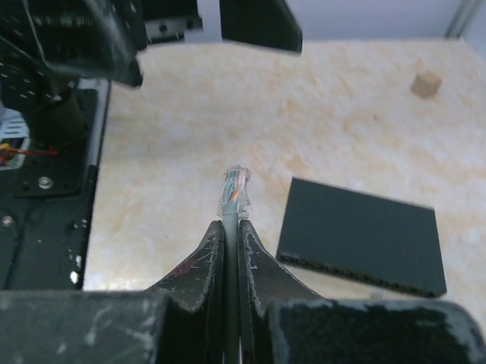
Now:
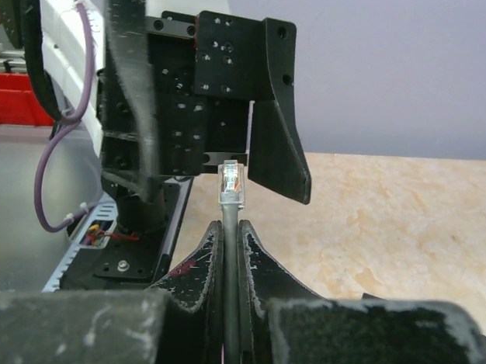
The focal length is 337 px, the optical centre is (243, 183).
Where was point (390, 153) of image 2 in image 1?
[319, 38]
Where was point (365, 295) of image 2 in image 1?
[294, 181]
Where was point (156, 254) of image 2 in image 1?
[81, 165]
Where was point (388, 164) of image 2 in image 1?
[317, 50]
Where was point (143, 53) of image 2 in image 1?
out of view
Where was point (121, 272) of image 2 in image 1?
[44, 189]
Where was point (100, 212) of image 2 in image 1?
[8, 129]
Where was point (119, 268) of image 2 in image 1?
[42, 186]
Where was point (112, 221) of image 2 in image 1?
[24, 138]
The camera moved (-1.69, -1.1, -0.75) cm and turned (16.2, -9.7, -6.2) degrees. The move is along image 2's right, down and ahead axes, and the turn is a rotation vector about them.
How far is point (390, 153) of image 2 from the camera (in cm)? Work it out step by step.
Same point in image 1: (319, 38)
Lens distortion: small
Corrected for the turn = (319, 38) rotated by (-16.2, 9.7, 6.2) degrees = (384, 148)
Disparity in x = 384 - 390 = -6 px, too small to triangulate
Estimated depth ≈ 74.4 cm
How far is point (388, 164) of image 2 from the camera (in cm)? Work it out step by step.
Same point in image 1: (317, 50)
Lens distortion: small
Corrected for the turn = (317, 50) rotated by (-16.2, 9.7, 6.2) degrees = (382, 159)
Disparity in x = 382 - 388 = -6 px, too small to triangulate
Estimated depth ≈ 64.7 cm
